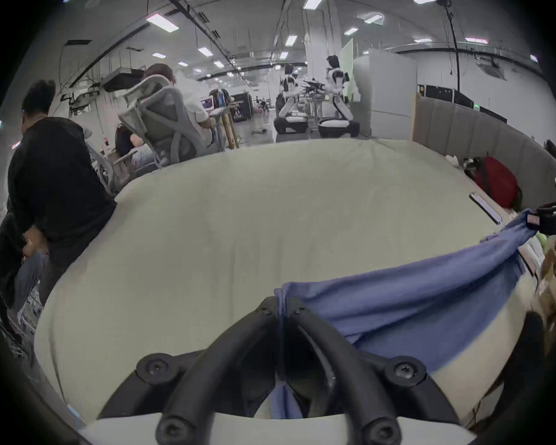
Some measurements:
Determine the distance from point (x=197, y=148) to point (x=171, y=333).
Options: 794 millimeters | 1582 millimeters | 562 millimeters | 1121 millimeters
1121 millimeters
How big is the depth gap between point (x=197, y=148) and point (x=262, y=191)?
Options: 543 millimeters | 1048 millimeters
543 millimeters
Quick one: point (x=171, y=333) or point (x=421, y=241), which is farther out from the camera?
Options: point (x=421, y=241) | point (x=171, y=333)
point (x=421, y=241)
Which of these is closer to the viewer: point (x=294, y=194) or point (x=390, y=153)?
Options: point (x=294, y=194) | point (x=390, y=153)
point (x=294, y=194)
need distance point (x=390, y=153) to point (x=421, y=241)
Options: 967 millimeters | 2548 millimeters | 1570 millimeters | 596 millimeters
596 millimeters
what depth is point (x=371, y=196) at
Options: 865 millimeters | 395 millimeters | 1894 millimeters | 180 millimeters
395 millimeters
Give an estimate of the distance between point (x=371, y=196) and point (x=262, y=191).
Options: 533 millimeters | 288 millimeters
288 millimeters
